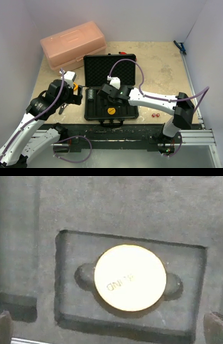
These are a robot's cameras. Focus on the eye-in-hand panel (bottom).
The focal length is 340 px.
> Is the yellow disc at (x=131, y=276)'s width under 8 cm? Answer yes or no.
Yes
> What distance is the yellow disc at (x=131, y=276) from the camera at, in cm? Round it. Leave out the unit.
22
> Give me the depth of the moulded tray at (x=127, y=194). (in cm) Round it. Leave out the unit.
19
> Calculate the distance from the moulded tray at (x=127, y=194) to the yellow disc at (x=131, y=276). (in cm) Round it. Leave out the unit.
6
